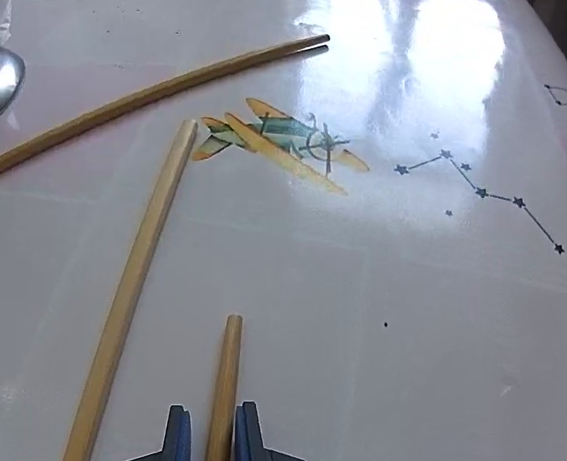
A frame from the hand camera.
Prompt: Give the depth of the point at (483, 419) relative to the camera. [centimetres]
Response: Measured from the camera, the point at (483, 419) is 12.6 centimetres away.

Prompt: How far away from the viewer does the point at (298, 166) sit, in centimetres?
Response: The point at (298, 166) appears at a camera distance of 18.7 centimetres.

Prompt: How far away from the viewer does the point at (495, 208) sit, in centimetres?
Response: From the viewpoint of this photo, the point at (495, 208) is 18.1 centimetres away.

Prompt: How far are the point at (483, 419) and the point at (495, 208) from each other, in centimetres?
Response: From the point at (483, 419) to the point at (495, 208) it is 8.8 centimetres.

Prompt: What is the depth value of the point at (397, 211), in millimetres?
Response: The point at (397, 211) lies at roughly 175 millimetres from the camera.

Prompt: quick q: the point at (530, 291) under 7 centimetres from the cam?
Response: No.

